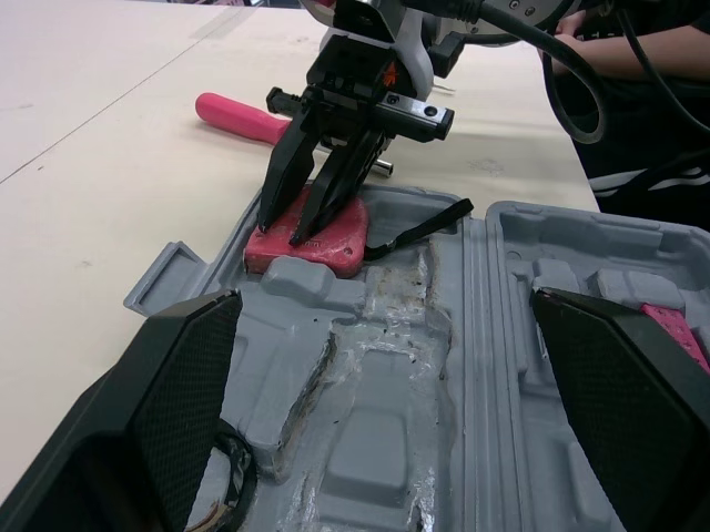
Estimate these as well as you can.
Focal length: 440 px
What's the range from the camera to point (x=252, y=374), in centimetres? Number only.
17.0
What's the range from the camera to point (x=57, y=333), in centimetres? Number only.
19.8
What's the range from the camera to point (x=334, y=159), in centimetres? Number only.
22.0
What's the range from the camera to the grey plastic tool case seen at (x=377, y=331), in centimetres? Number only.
18.8
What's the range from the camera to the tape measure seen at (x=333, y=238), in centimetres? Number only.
22.0
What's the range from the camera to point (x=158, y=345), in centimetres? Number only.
6.8
